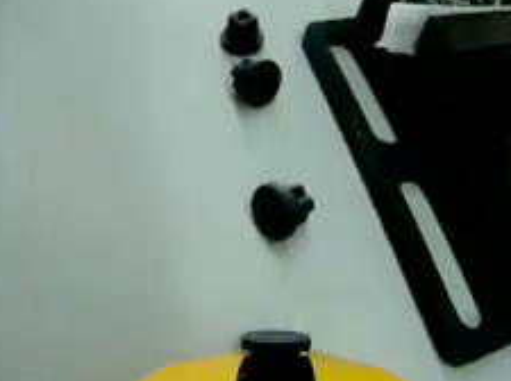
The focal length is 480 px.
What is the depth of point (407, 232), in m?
0.155
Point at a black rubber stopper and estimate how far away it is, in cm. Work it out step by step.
Pixel: (280, 207)
Endpoints: (258, 228), (300, 186)
Size in the image = sqrt((300 - 258)**2 + (228 - 186)**2) = 59 px
True size ~ 1.9 cm
Depth = focal length * true size / size in the image = 480 * 1.9 / 59 = 15.5 cm
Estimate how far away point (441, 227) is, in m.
0.159
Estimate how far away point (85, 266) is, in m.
0.144
